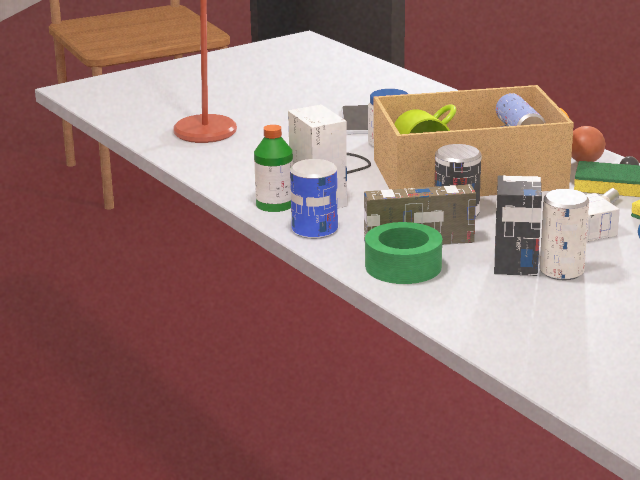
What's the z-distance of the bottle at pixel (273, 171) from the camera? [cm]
~223 centimeters
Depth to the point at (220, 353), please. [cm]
~321 centimeters
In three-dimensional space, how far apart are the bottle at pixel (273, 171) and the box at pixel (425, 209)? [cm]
~28 centimeters
